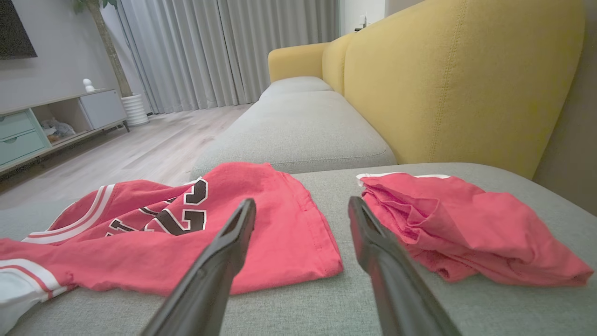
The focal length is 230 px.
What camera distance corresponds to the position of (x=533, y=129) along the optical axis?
0.484 metres

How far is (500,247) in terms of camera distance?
0.543ft

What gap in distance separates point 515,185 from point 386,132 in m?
0.424

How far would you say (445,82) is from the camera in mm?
468

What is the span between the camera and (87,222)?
11.61 inches

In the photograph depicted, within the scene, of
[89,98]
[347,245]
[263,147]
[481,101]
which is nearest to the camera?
[347,245]

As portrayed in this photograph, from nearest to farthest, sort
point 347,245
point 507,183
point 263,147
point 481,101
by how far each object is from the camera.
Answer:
1. point 347,245
2. point 507,183
3. point 481,101
4. point 263,147

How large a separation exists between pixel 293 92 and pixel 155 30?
282.4 centimetres

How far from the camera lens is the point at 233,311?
18.7 centimetres

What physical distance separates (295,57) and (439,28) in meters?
2.309

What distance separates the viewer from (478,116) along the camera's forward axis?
0.476m

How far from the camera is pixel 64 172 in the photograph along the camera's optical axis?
66.45 inches

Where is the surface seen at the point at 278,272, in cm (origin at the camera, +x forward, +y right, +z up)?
(20.6, -1.8, -7.7)

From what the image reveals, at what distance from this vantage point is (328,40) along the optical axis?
123.09 inches

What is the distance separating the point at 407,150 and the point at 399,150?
0.132 ft

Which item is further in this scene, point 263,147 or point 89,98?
point 89,98

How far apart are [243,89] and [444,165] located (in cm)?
346.6

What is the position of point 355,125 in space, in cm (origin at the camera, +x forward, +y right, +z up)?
(72.7, 17.8, 19.4)

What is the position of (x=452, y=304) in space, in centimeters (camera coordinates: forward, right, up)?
(18.1, 12.4, -9.4)

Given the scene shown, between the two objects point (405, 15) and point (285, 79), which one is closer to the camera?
point (405, 15)

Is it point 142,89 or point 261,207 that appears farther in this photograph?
point 142,89

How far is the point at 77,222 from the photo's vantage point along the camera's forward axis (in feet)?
0.962

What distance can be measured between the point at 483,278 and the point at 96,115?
303.5 centimetres
